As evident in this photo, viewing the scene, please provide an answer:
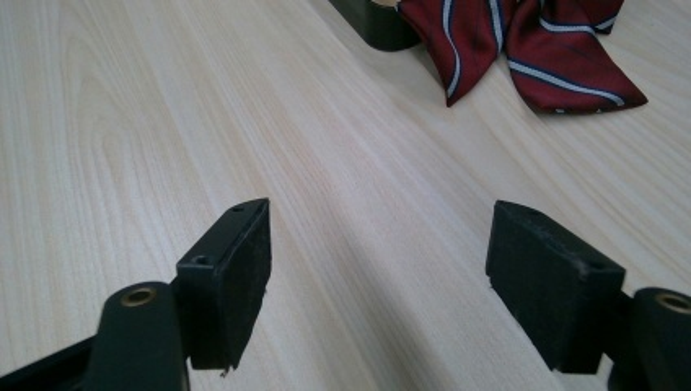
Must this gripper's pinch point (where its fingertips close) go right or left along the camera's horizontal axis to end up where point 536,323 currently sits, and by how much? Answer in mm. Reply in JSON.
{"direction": "right", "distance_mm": 35}

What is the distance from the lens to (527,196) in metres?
0.170

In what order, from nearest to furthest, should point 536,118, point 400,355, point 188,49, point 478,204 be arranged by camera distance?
point 400,355, point 478,204, point 536,118, point 188,49

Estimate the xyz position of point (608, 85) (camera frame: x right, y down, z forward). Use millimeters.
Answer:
(141, -59, 188)

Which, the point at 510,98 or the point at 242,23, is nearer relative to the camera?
the point at 510,98

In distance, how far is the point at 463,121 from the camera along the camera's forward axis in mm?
191

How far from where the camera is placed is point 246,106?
0.663 ft

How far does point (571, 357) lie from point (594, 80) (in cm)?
17.7

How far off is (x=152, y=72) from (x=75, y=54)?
59 millimetres

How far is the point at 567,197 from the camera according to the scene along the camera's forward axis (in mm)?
168

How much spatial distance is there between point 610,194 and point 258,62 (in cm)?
20.4

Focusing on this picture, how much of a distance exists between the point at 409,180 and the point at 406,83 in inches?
2.49

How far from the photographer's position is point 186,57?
22.2cm

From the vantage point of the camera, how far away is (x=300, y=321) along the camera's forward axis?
0.487 ft

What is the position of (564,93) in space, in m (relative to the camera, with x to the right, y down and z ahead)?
(0.118, -0.054, 0.188)

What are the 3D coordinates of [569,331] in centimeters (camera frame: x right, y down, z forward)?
(4.4, 2.7, 6.9)

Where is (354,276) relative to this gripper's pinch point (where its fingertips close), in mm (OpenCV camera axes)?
(-5, 29, 44)

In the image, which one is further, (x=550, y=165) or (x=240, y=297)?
(x=550, y=165)

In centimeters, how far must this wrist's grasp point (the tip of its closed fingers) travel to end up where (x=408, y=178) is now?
7.0

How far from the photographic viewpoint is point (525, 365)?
0.449 feet

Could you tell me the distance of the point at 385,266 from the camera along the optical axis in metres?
0.157

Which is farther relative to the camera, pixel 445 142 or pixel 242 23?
pixel 242 23

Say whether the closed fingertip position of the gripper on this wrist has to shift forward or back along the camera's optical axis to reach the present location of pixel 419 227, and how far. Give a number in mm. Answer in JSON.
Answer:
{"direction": "forward", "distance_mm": 53}

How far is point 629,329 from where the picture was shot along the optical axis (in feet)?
0.204

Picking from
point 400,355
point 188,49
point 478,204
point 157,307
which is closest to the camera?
point 157,307

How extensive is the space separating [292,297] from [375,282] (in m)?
0.037

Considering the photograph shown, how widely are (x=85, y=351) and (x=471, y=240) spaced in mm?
143
